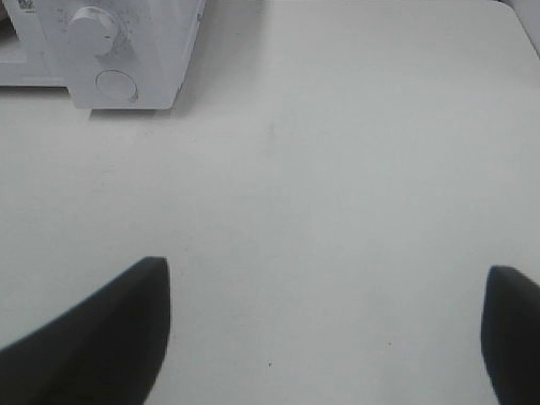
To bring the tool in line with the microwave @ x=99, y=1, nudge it left.
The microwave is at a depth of 42.9 centimetres.
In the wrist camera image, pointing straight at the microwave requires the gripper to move up.
